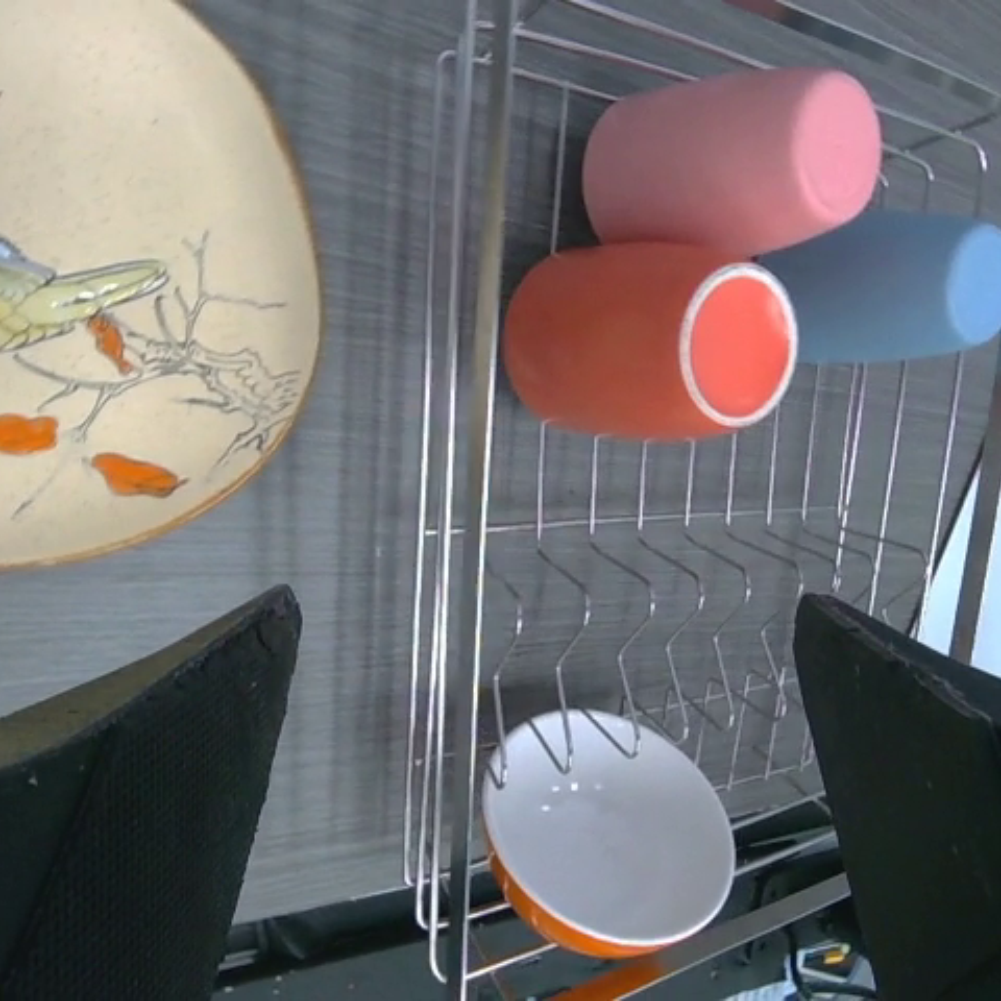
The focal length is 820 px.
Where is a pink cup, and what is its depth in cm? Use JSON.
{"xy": [749, 161], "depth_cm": 29.4}
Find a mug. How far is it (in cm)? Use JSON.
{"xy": [647, 343], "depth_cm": 28.2}
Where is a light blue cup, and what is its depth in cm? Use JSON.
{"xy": [897, 286], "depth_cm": 35.9}
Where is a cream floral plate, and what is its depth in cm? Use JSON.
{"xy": [115, 301], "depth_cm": 28.5}
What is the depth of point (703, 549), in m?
0.475
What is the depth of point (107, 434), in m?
0.290
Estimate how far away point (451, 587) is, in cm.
39.1
